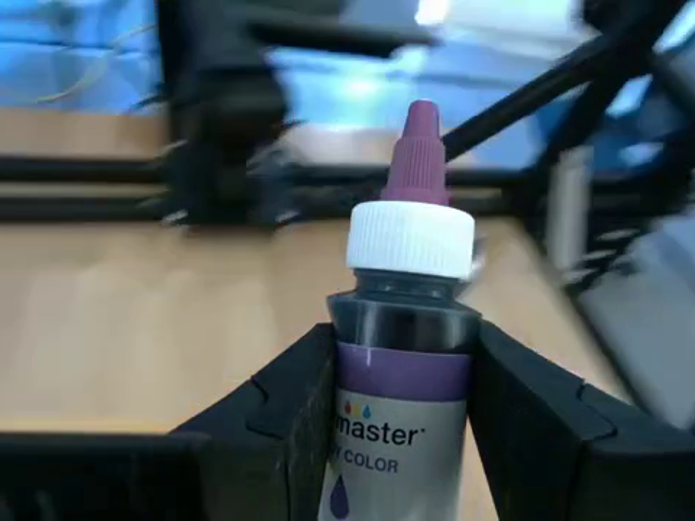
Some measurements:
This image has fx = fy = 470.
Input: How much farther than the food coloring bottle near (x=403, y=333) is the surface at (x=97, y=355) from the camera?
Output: Something like 27.3 cm.
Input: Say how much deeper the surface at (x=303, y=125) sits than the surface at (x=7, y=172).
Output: 19.1 cm more distance.
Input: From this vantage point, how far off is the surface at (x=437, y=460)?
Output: It's roughly 8.9 cm from the lens.
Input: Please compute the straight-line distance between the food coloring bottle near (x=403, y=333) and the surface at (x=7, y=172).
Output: Close to 49.7 cm.
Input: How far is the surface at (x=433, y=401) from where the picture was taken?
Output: Looks like 8.9 cm.
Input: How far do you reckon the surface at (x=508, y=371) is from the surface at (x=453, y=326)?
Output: Close to 1.5 cm.
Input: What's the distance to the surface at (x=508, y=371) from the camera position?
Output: Roughly 8.0 cm from the viewpoint.
